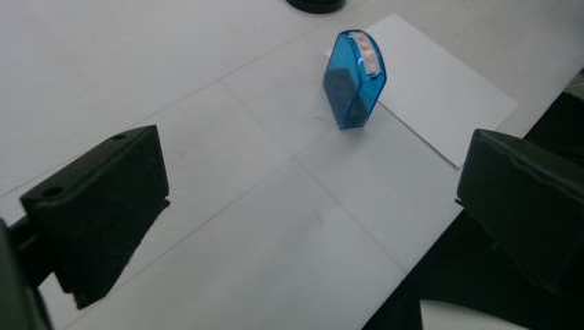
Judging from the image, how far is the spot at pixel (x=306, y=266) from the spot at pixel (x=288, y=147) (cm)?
~8.3 cm
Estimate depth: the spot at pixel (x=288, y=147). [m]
0.218 m from the camera.
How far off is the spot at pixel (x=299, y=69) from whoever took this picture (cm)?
It's 25.6 cm away.
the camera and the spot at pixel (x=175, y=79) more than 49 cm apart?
no
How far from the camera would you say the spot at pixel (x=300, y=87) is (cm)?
About 24.7 cm from the camera.
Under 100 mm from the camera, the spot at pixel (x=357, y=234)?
no
